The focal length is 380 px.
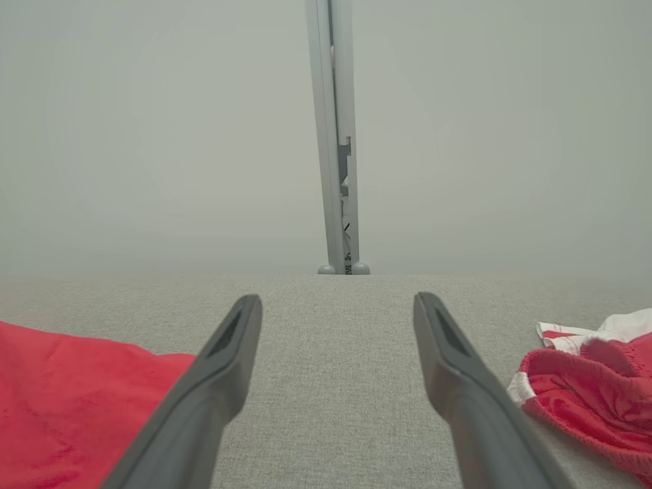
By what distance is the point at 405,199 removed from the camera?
2.476 feet

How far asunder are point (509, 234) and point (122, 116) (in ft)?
2.64

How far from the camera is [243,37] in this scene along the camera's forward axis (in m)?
0.69

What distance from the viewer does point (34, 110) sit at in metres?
0.78

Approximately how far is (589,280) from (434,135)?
14.63 inches

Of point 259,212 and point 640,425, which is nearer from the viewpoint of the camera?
point 640,425

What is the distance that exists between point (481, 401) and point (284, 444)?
22.3cm

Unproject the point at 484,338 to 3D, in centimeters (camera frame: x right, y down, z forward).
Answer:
(15.1, 8.9, 35.1)

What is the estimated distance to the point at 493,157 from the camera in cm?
69.8

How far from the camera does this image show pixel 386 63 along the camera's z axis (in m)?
0.67

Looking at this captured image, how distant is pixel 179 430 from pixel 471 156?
731 millimetres

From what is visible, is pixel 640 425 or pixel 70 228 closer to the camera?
pixel 640 425

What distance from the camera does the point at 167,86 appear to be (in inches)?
28.98

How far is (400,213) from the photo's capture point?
767 mm

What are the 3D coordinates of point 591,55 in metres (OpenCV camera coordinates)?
(0.435, -0.310, 0.617)

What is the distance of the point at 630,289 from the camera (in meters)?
0.42

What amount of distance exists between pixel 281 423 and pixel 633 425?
0.779ft

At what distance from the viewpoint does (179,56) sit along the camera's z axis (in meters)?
0.71

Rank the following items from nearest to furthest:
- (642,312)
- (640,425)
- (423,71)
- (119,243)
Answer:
(640,425)
(642,312)
(423,71)
(119,243)

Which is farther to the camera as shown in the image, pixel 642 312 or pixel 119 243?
pixel 119 243

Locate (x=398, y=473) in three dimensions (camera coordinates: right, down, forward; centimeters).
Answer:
(4.7, 14.7, 23.3)

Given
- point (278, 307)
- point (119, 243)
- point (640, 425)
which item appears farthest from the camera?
point (119, 243)

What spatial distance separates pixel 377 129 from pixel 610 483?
62.3 centimetres
